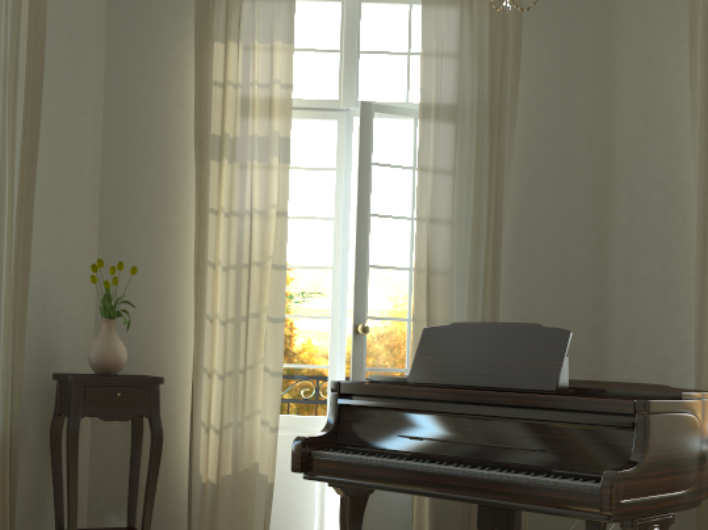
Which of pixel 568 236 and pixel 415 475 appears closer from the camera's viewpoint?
pixel 415 475

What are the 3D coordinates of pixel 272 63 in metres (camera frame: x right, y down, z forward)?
(-0.45, -1.10, 6.40)

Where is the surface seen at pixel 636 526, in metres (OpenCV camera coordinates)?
(1.02, 0.95, 4.34)

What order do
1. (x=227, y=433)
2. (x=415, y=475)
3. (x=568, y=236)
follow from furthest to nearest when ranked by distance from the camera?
(x=568, y=236)
(x=227, y=433)
(x=415, y=475)

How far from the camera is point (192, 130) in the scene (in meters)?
6.50

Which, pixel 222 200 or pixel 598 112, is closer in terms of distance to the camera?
pixel 222 200

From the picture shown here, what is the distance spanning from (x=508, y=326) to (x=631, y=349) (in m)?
1.81

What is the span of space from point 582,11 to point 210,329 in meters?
2.76

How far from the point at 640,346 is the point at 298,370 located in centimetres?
189

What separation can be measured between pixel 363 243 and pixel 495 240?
2.37 feet

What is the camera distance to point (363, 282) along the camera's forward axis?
654 centimetres

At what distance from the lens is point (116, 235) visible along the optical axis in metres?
6.41

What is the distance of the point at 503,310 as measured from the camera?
21.7 ft

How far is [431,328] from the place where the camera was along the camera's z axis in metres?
5.18

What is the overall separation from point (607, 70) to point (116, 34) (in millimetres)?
2756

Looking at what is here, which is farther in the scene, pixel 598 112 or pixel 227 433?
pixel 598 112

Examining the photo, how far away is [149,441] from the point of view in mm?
6353

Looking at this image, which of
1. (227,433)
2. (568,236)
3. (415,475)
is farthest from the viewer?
(568,236)

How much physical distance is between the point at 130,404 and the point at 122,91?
1.79 m

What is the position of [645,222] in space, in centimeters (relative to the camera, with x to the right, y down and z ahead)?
(157, -23, 654)

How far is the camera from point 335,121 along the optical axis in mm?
6909

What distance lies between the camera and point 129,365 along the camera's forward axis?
20.9 feet

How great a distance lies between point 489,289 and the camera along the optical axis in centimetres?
641
